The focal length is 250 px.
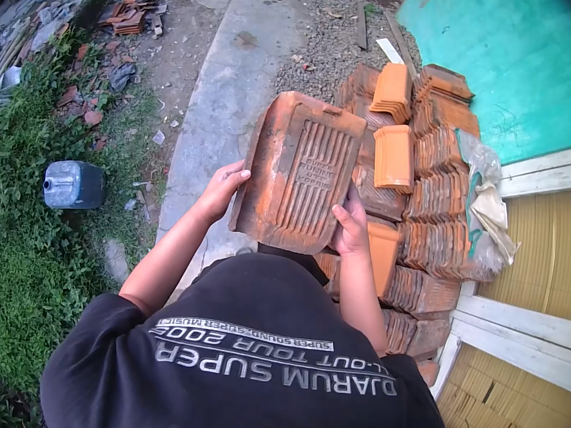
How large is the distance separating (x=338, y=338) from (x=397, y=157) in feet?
3.032

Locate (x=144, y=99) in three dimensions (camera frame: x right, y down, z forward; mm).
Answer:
(-996, -864, 1508)

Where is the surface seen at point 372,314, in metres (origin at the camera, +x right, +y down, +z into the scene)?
(0.188, 0.204, 0.477)

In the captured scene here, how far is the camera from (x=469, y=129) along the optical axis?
0.897 m

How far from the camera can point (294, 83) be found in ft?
5.189

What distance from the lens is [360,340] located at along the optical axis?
0.963 ft

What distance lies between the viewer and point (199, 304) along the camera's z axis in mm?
277

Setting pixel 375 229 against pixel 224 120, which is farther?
pixel 224 120

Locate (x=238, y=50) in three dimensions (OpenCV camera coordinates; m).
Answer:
(-0.305, -1.233, 1.578)

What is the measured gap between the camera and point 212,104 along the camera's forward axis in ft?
5.069

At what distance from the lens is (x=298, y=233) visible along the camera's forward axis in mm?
487

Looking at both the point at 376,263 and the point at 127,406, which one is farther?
the point at 376,263

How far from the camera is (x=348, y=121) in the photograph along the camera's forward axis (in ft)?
1.464

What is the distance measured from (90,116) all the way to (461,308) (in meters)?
2.563

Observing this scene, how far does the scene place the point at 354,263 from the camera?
50.6 centimetres

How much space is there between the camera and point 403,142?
99.2 cm

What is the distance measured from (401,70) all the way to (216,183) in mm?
1156

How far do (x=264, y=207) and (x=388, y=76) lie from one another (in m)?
1.062

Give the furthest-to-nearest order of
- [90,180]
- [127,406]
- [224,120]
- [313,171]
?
[224,120] → [90,180] → [313,171] → [127,406]

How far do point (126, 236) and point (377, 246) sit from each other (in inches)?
57.06

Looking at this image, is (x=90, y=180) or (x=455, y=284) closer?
(x=455, y=284)

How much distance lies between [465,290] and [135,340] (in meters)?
1.262

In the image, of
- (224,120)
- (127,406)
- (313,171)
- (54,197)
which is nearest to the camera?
(127,406)
